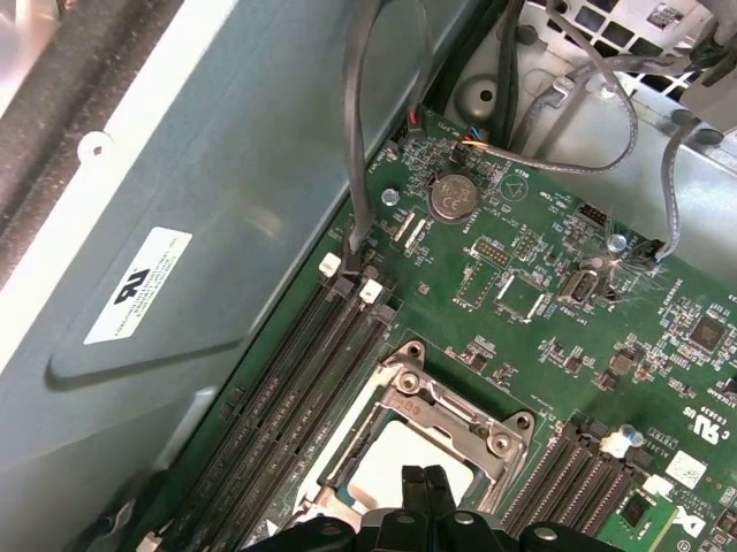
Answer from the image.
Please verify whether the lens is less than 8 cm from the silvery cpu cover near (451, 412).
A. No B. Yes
A
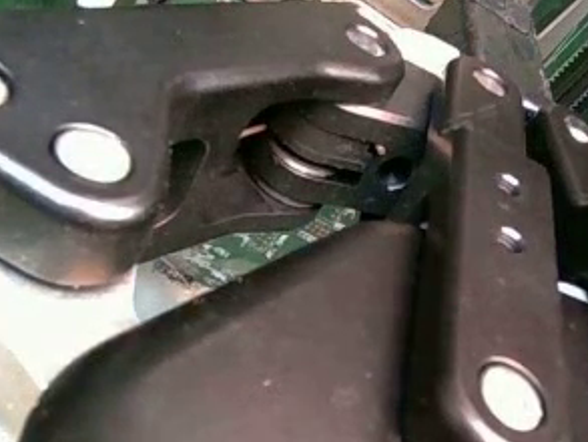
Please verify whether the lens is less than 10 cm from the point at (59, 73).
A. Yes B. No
A
